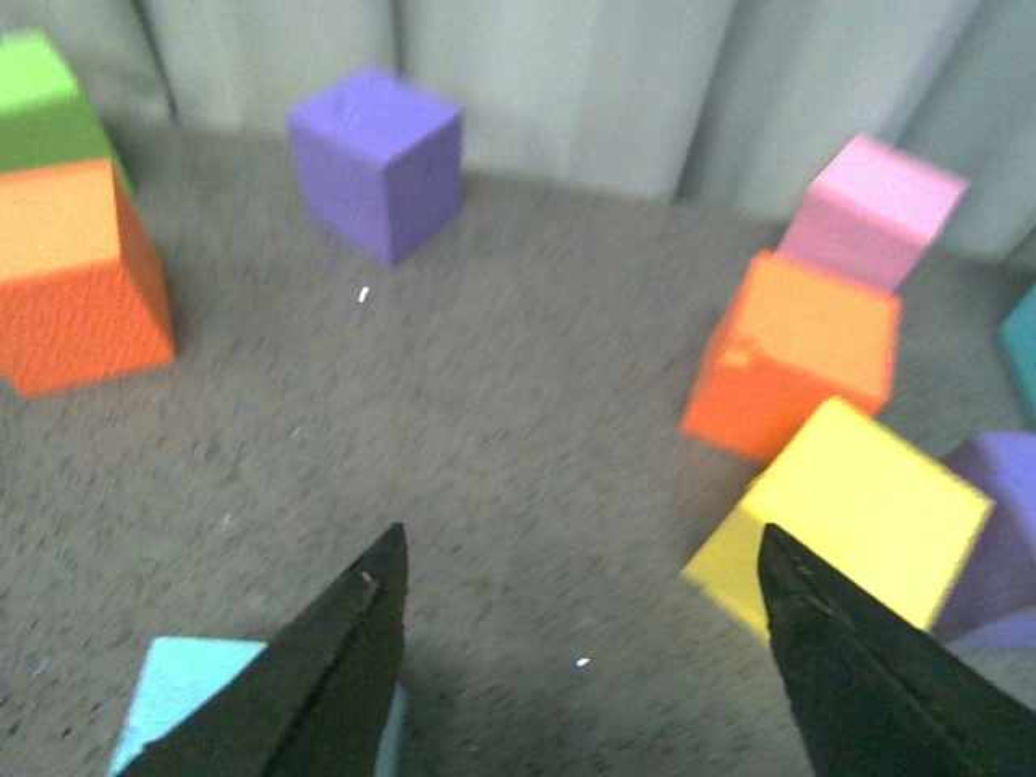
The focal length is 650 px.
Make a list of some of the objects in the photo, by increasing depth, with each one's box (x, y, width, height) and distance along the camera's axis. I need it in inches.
1. light blue cube: [108, 636, 298, 141]; 6.6 in
2. yellow cube: [683, 398, 309, 241]; 8.0 in
3. orange cube: [681, 253, 221, 210]; 9.8 in
4. orange cube: [0, 159, 175, 238]; 9.9 in
5. purple cube: [288, 68, 175, 196]; 11.9 in
6. green cube: [0, 29, 130, 162]; 12.2 in
7. pink cube: [779, 136, 189, 157]; 12.2 in

